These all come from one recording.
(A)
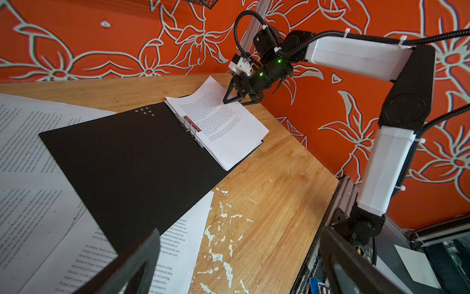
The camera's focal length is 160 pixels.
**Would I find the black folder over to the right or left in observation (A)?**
left

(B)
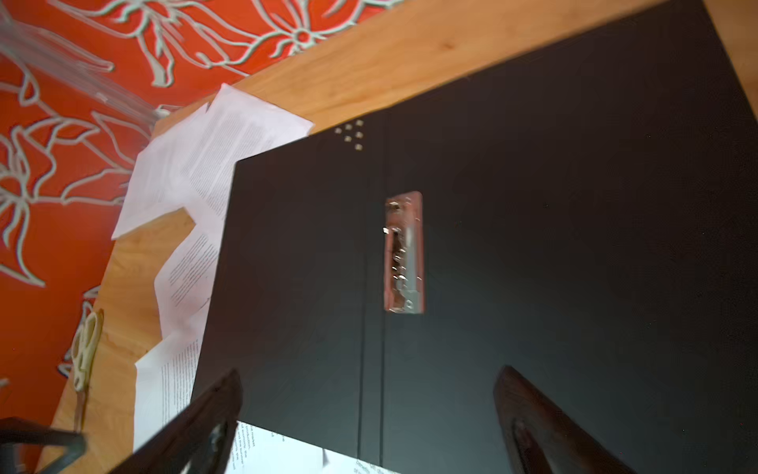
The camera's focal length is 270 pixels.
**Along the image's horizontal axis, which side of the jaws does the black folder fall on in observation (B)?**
right

